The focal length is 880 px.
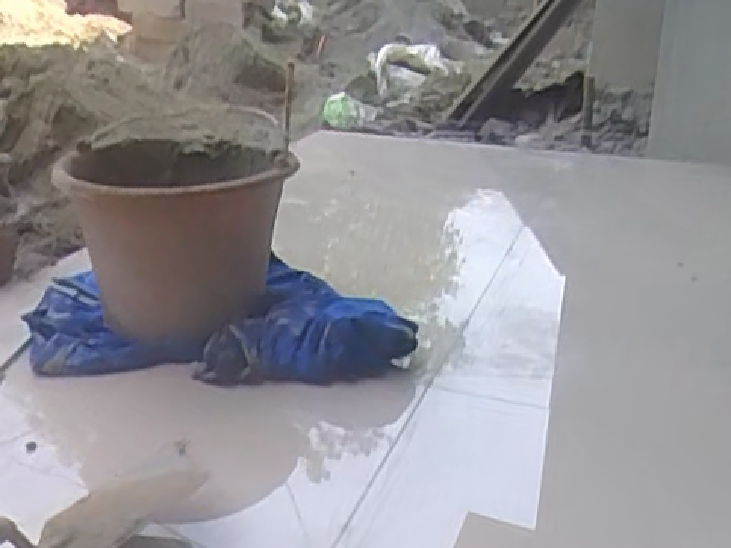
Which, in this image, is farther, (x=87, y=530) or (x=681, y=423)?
(x=681, y=423)

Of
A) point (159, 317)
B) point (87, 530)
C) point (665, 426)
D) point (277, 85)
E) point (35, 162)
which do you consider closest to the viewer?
point (87, 530)

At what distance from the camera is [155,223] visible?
949mm

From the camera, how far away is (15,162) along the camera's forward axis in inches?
87.94

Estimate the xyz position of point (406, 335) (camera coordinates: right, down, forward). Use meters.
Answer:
(0.043, 0.065, 0.938)

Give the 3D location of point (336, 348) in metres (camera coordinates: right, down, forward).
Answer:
(-0.030, 0.077, 0.909)

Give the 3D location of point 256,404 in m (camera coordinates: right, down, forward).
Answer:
(-0.113, 0.135, 0.904)

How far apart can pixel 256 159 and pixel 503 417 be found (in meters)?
0.461

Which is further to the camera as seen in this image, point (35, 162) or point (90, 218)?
point (35, 162)

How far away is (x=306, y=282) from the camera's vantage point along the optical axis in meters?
1.141

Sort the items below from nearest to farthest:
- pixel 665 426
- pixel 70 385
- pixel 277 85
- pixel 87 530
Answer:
1. pixel 87 530
2. pixel 70 385
3. pixel 665 426
4. pixel 277 85

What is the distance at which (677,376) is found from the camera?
3.993ft

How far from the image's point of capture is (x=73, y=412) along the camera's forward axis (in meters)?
0.913

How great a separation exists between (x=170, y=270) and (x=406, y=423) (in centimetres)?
32.2

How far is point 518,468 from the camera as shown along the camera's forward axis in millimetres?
843

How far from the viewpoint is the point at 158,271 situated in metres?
0.985

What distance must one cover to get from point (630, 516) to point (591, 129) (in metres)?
1.315

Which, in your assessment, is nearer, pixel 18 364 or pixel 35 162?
pixel 18 364

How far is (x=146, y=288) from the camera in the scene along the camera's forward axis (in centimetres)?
98.3

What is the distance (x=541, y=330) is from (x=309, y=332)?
30.5cm

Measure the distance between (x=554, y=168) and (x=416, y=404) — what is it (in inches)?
49.76

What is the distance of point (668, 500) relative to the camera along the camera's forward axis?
1.186 meters

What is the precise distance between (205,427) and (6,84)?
201.9 centimetres
